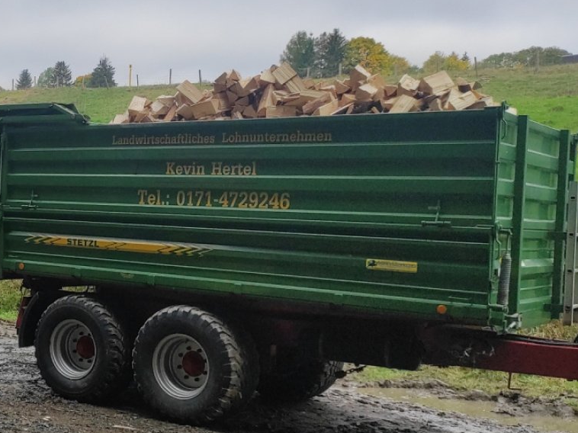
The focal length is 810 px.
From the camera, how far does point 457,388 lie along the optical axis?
7.99 meters

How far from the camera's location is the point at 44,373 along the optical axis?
701 cm

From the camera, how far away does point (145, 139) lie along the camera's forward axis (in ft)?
21.7

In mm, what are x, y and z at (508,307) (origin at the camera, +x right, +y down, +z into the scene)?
(1435, 596, 5290)

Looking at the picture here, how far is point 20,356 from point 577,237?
19.4ft

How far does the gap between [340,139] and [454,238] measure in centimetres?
110

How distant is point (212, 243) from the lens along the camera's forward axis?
6.23 meters

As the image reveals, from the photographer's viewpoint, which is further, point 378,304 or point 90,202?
point 90,202

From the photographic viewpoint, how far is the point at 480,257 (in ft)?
17.0

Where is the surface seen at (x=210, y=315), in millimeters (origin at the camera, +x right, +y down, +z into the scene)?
(-600, 756, 6125)

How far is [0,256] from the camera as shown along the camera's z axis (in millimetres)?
7322

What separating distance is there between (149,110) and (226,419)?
2.78 m

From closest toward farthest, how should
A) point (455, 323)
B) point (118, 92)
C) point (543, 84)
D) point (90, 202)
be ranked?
1. point (455, 323)
2. point (90, 202)
3. point (543, 84)
4. point (118, 92)

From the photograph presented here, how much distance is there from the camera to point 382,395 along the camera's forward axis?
7.83m

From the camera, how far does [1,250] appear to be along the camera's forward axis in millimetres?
7327

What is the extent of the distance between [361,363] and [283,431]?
0.94m

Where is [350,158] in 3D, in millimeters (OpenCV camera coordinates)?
(431, -404, 5673)

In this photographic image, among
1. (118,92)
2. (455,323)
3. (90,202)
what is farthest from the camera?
(118,92)

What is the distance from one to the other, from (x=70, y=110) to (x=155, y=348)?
231 cm

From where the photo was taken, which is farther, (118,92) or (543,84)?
(118,92)

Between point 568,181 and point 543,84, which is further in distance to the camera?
point 543,84

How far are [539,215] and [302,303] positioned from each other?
181 cm

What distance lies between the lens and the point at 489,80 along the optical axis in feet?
125
